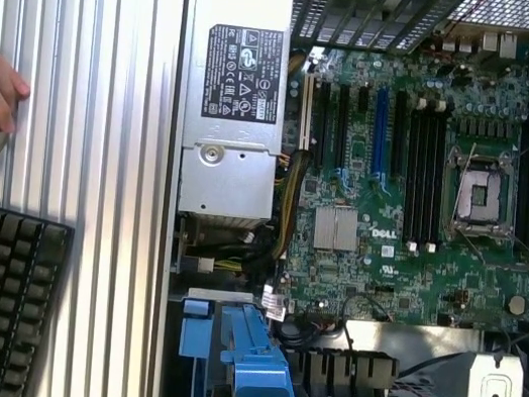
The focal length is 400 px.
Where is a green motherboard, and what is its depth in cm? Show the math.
Position in the image: (464, 277)
Edge pixels: (413, 323), (436, 55)
Size in the image = √((436 − 413)² + (323 − 55)²) = 269 px
Real size ≈ 28.1 cm
Depth = focal length × real size ÷ size in the image = 400 × 28.1 ÷ 269 = 41.8 cm
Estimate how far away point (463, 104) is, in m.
0.417
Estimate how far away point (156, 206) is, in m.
0.430
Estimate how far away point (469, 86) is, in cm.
41.8
